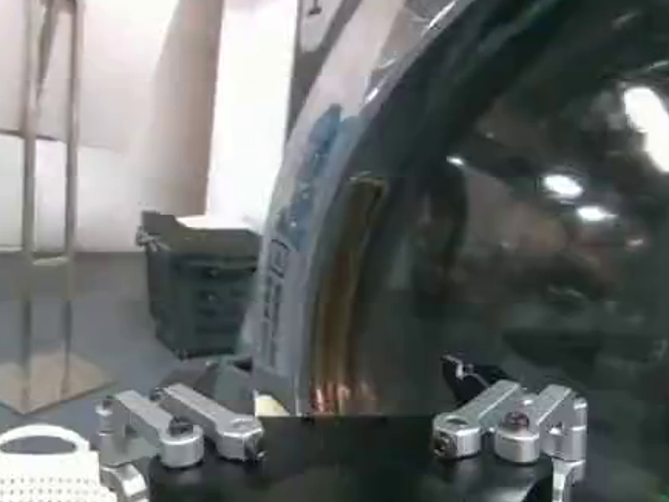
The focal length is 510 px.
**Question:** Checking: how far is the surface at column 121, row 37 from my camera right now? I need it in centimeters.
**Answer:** Approximately 157.6 cm

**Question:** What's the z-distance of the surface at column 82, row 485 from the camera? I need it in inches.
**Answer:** Approximately 28.3 in

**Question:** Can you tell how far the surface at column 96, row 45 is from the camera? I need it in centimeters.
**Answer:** Approximately 151.7 cm

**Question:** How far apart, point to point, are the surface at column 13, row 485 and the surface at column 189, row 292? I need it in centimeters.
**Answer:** Approximately 111.0 cm

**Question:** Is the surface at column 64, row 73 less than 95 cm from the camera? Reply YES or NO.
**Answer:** NO

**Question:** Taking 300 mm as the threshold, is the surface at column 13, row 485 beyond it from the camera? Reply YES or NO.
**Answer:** YES

